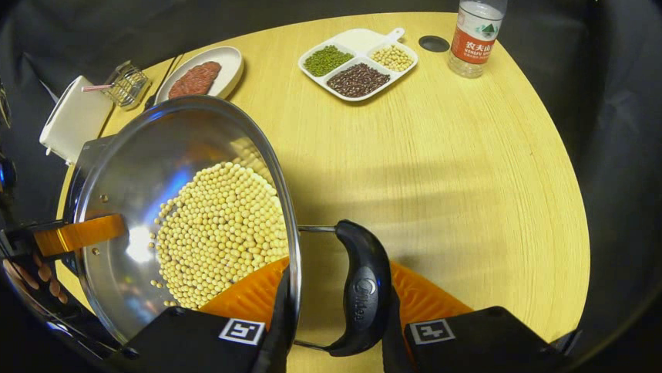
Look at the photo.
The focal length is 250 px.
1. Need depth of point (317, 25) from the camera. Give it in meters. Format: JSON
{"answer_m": 0.441}
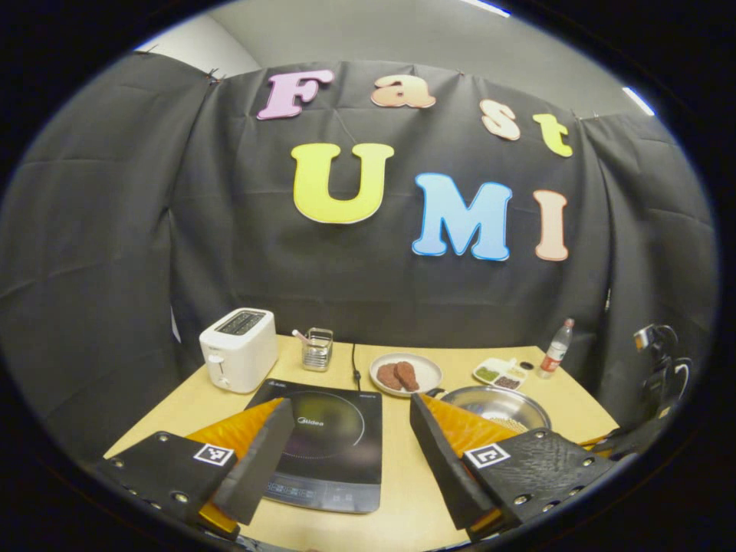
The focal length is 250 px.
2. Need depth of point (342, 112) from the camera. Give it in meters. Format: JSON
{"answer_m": 0.740}
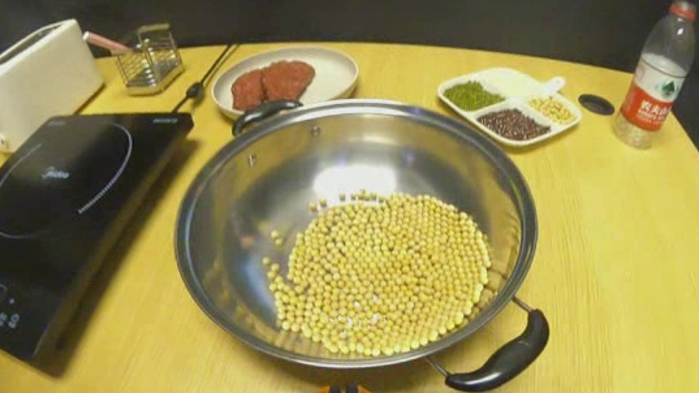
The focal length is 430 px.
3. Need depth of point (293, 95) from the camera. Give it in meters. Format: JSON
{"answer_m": 0.555}
